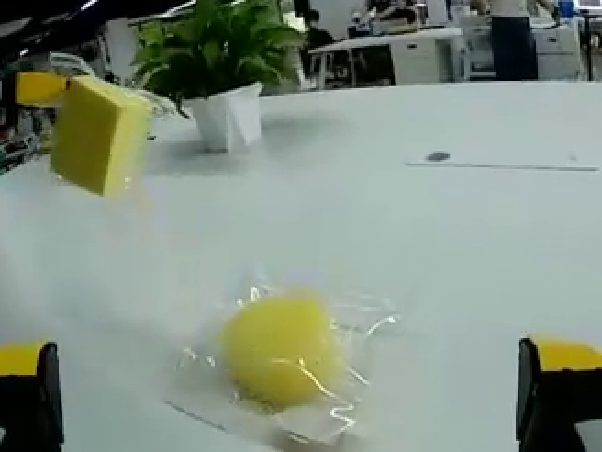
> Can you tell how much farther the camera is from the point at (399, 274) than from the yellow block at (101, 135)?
6.9 cm
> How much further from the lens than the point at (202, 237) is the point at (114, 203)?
18.8 cm
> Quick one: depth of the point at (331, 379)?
24.8 cm
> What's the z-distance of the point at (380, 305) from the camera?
31.6 cm
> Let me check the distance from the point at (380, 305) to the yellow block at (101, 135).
26.9 cm
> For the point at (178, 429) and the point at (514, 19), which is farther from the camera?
the point at (514, 19)
